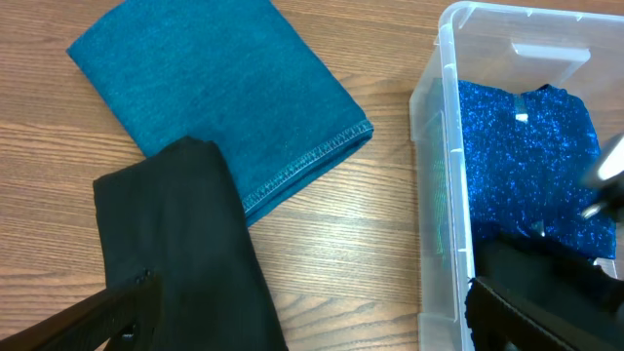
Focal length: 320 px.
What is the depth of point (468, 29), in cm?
31.8
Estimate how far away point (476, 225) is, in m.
0.333
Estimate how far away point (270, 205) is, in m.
0.356
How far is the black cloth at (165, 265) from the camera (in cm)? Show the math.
Actual size: about 14.5 cm
Endpoints: (107, 284), (250, 239)
Size in the image = sqrt((250 - 107)^2 + (284 - 239)^2) = 150 px
Depth = focal length * actual size / size in the image = 320 * 14.5 / 150 = 30.9 cm
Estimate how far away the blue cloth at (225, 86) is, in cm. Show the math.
Actual size: about 21.9 cm
Endpoints: (144, 153), (293, 31)
Size in the image = sqrt((293 - 144)^2 + (153 - 31)^2) = 193 px
Depth = focal length * actual size / size in the image = 320 * 21.9 / 193 = 36.3 cm
